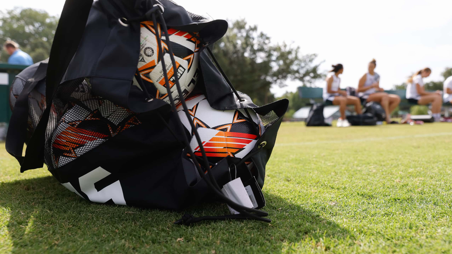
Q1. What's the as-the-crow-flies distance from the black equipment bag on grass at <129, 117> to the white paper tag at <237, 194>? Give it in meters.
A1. 0.336 m

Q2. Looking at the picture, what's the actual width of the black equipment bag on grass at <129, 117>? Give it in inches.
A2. I'd say 27.2 in.

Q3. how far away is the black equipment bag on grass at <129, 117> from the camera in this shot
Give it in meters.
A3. Close to 0.832 m.

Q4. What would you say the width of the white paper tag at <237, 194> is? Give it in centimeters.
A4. The white paper tag at <237, 194>: about 5.8 cm.

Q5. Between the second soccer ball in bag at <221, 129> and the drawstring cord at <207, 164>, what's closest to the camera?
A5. The drawstring cord sits closer.

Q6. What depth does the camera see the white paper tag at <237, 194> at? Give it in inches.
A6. Around 31.1 in.

